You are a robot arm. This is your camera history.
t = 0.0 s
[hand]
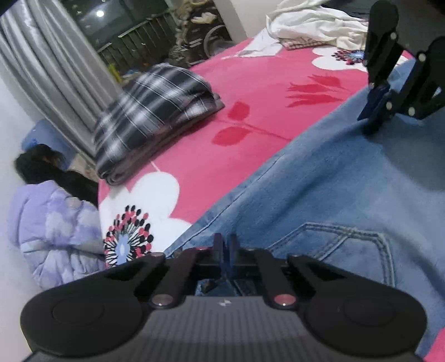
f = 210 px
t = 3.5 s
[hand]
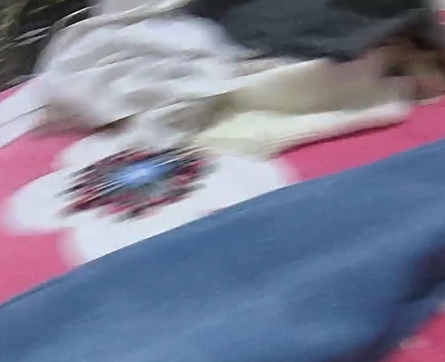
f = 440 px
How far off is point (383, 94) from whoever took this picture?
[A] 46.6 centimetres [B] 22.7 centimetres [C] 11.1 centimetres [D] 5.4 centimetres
[A]
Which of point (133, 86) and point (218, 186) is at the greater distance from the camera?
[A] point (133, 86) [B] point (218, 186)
[A]
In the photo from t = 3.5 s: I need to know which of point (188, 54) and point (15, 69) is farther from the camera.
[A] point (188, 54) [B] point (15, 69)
[B]
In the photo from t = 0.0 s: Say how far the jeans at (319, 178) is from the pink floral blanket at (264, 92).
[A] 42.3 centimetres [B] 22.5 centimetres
[B]
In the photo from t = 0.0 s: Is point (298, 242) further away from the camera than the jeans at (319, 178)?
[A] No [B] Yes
[A]
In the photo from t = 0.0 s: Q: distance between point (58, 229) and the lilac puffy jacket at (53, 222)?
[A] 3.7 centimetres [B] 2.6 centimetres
[B]
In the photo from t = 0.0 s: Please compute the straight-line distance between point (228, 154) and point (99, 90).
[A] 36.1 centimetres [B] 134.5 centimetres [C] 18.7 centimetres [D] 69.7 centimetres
[B]
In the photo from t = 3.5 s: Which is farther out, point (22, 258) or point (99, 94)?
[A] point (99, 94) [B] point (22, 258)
[A]
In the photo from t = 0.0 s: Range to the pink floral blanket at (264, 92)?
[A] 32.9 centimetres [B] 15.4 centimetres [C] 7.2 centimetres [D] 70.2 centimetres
[A]
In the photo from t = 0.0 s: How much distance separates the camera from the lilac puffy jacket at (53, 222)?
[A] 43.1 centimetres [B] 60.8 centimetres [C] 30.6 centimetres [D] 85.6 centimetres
[A]
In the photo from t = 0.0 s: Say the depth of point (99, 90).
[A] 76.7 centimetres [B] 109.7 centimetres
[B]
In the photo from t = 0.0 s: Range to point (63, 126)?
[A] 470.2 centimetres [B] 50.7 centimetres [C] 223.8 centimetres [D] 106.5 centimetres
[D]
